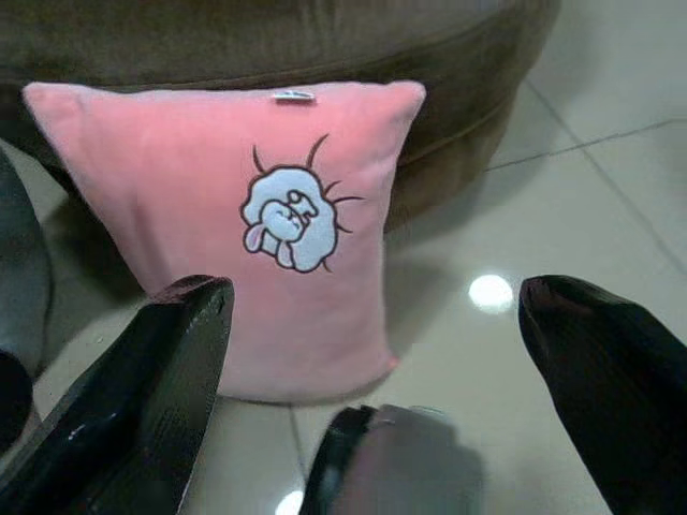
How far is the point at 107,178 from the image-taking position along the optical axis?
317 mm

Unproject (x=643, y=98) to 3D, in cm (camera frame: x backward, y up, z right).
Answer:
(-82.4, 29.6, 57.7)

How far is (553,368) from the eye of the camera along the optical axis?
0.091 meters

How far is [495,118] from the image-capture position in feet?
1.784

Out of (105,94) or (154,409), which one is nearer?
(154,409)

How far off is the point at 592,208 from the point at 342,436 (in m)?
0.641

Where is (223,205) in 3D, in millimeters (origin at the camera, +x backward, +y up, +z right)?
(-318, 35, -85)

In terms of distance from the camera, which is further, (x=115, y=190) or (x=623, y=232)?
(x=623, y=232)

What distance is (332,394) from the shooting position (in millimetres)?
507

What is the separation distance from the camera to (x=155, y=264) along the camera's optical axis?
1.145ft

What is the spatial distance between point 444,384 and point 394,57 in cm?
39.3

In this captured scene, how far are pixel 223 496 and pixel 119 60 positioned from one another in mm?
469

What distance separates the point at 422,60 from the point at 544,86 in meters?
0.602

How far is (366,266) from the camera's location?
366 mm

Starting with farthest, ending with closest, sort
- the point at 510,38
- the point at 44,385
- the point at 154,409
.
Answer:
the point at 44,385 > the point at 510,38 > the point at 154,409

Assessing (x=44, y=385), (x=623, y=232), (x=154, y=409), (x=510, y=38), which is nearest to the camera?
(x=154, y=409)

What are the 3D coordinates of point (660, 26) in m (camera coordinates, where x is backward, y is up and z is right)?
(-0.910, 0.475, 0.670)

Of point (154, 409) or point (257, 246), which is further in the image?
point (257, 246)

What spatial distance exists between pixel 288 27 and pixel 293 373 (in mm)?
323

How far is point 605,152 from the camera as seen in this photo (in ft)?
2.513

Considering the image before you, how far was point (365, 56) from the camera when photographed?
1.173ft

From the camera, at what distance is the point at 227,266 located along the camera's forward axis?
339 millimetres

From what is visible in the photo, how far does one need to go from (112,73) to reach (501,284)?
53.6 centimetres
